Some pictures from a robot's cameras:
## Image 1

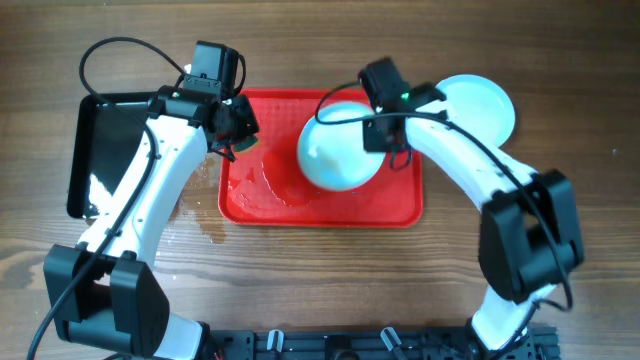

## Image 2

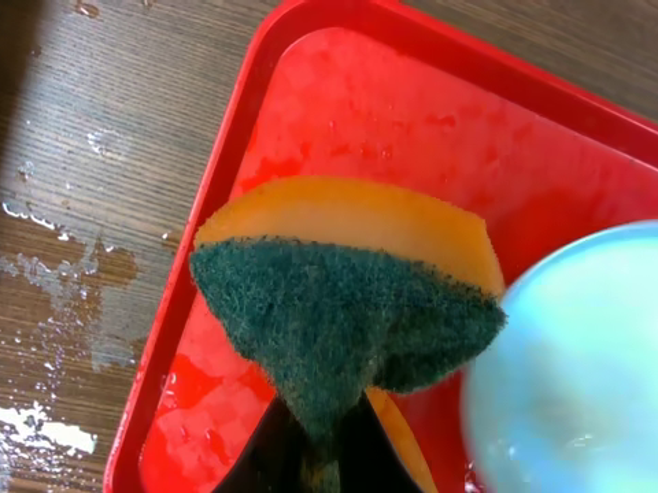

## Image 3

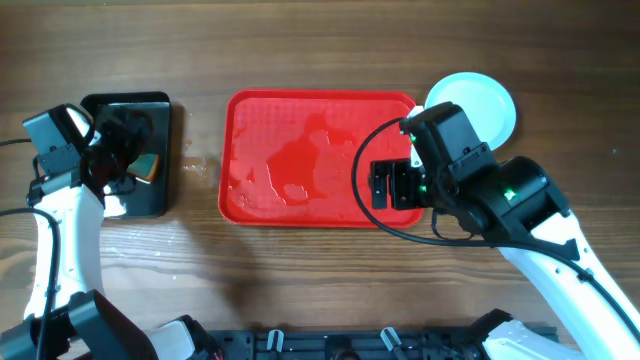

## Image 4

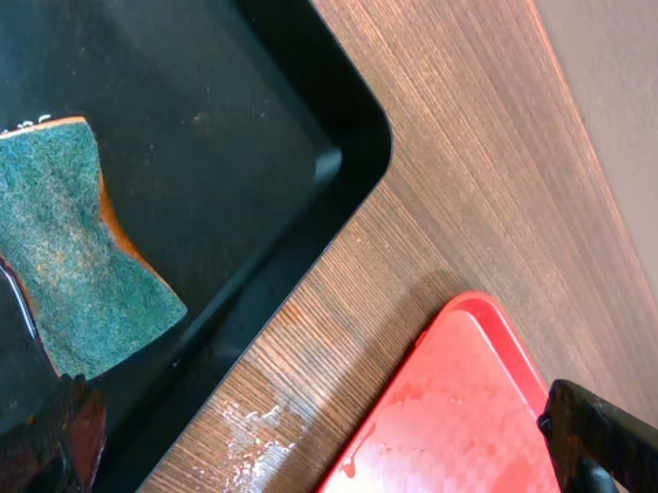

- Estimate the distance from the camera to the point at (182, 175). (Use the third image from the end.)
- 0.217 meters
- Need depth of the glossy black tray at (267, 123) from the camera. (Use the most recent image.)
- 0.231 meters
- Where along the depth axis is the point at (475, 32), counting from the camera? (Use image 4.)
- 0.338 meters
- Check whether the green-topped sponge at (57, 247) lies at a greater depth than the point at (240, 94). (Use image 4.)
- no
